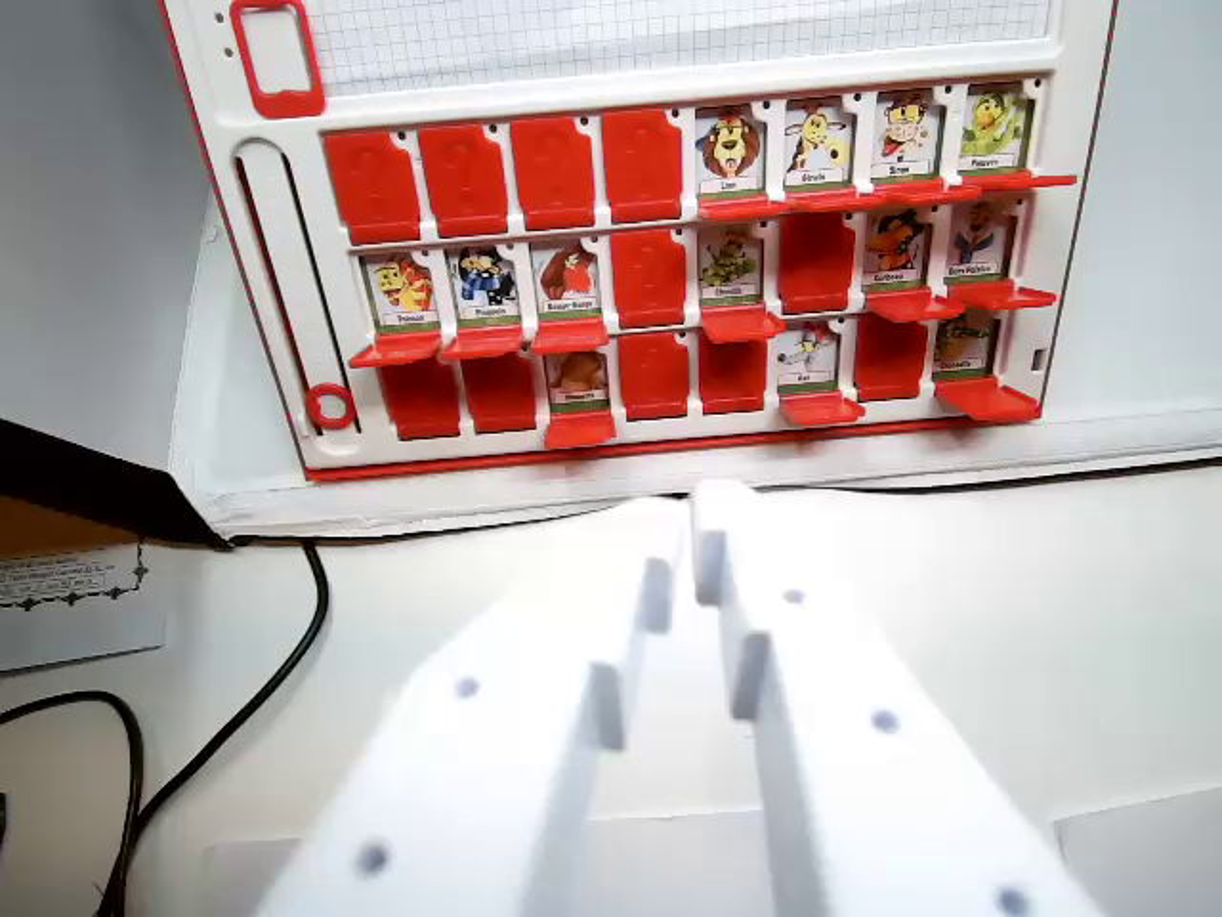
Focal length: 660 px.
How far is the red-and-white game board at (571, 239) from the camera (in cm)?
24.8
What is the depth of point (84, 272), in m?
0.261
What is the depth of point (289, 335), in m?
0.261
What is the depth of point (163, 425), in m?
0.291
